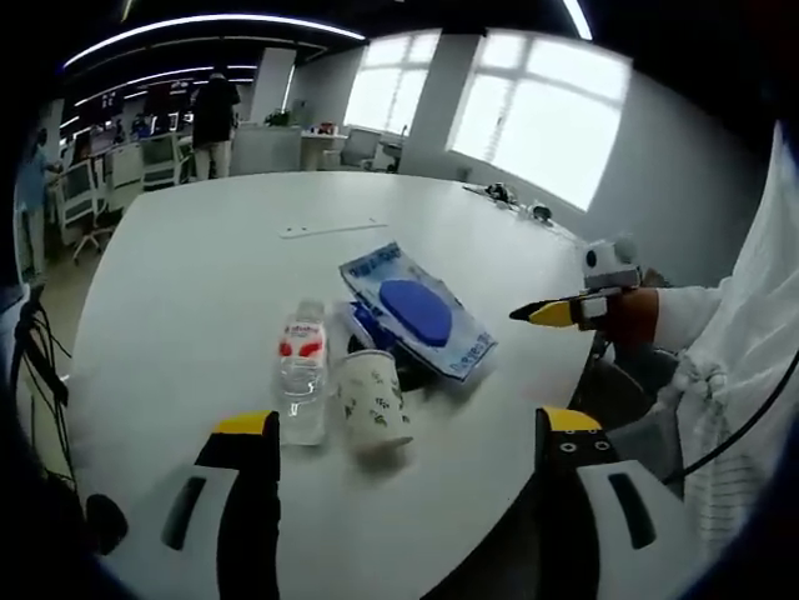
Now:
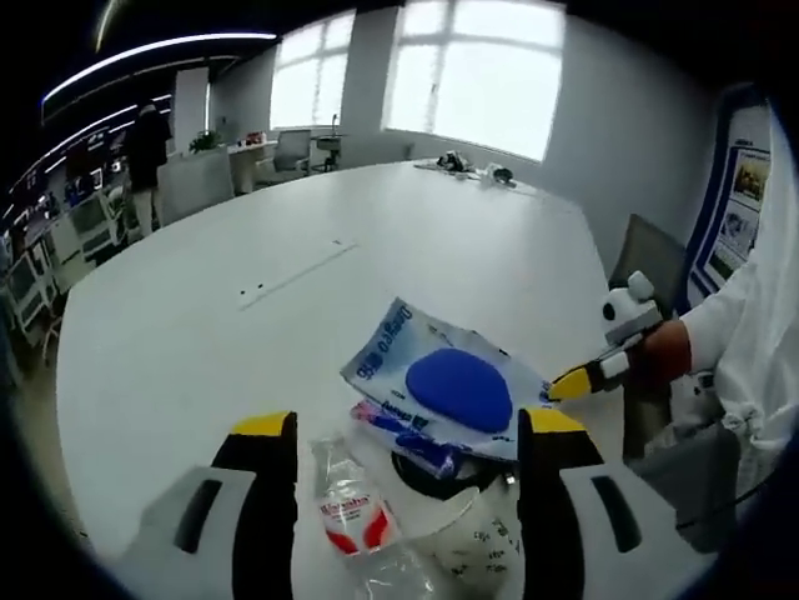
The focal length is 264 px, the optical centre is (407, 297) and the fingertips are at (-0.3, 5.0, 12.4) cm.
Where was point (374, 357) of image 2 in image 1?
[365, 267]
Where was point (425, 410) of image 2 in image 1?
[384, 308]
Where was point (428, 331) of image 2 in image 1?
[408, 270]
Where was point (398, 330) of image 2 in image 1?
[387, 260]
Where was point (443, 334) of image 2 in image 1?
[419, 275]
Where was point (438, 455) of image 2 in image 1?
[380, 340]
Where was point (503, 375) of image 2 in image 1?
[453, 315]
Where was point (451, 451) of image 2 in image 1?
[391, 341]
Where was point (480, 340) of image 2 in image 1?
[444, 288]
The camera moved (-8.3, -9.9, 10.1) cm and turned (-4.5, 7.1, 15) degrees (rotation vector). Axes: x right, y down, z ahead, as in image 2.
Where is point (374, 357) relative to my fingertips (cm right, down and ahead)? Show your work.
Match in image 1: (365, 267)
Lens distortion: small
Corrected for the turn = (365, 267) rotated by (4.5, -7.1, -15) degrees = (321, 262)
Disparity in y = 262 - 357 = -95 px
Pixels from centre = 262 - 297 = -35 px
Depth = (focal length × move down - pixels from centre × move ahead) / disparity = (264 × (-9.9) - (-35) × 10.1) / (-95) = (-2613.6 - (-353.5)) / (-95) = -2260.1 / (-95) = 23.8 cm
Right of the camera = (x - centre x) × depth / focal length = (374 - 407) × 23.8 / 264 = -3.0 cm
Down from the camera = (y - centre y) × depth / focal length = (357 - 297) × 23.8 / 264 = 5.4 cm
Offset = (right, down, depth) - fingertips = (-3.0, 5.4, 23.8) - (-0.3, 5.0, 12.4) = (-2.7, 0.4, 11.4) cm
Between the fingers? no
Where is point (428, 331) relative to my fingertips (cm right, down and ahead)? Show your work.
Match in image 1: (408, 270)
Lens distortion: small
Corrected for the turn = (408, 270) rotated by (4.5, -7.1, -15) degrees = (365, 254)
Disparity in y = 254 - 331 = -77 px
Pixels from centre = 254 - 297 = -43 px
Depth = (focal length × move down - pixels from centre × move ahead) / disparity = (264 × (-9.9) - (-43) × 10.1) / (-77) = (-2613.6 - (-434.3)) / (-77) = -2179.3 / (-77) = 28.3 cm
Right of the camera = (x - centre x) × depth / focal length = (428 - 407) × 28.3 / 264 = 2.3 cm
Down from the camera = (y - centre y) × depth / focal length = (331 - 297) × 28.3 / 264 = 3.6 cm
Offset = (right, down, depth) - fingertips = (2.3, 3.6, 28.3) - (-0.3, 5.0, 12.4) = (2.6, -1.4, 15.9) cm
Between the fingers? no
